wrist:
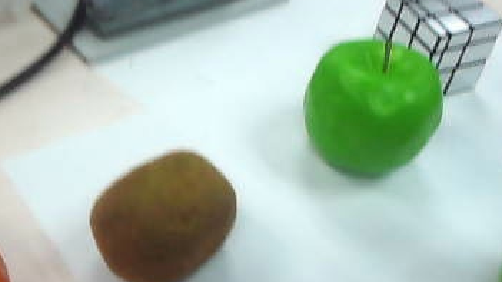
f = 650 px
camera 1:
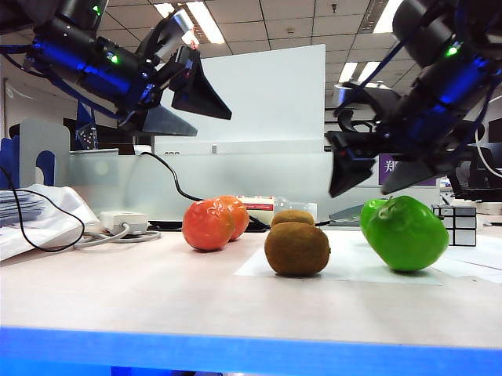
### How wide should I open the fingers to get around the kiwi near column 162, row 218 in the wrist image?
For the kiwi near column 162, row 218 in the wrist image, the width is 2.7 in.

